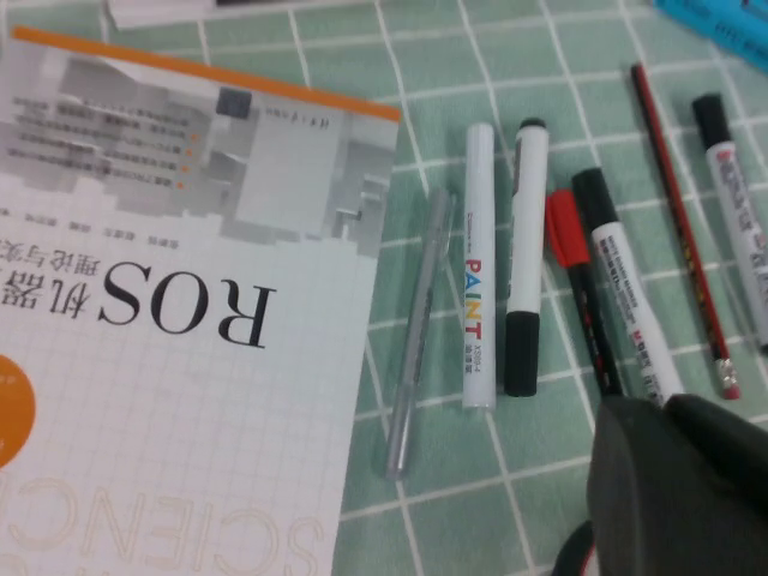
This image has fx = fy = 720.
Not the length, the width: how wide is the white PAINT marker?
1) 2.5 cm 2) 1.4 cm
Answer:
2)
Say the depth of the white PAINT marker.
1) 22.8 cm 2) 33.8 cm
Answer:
2)
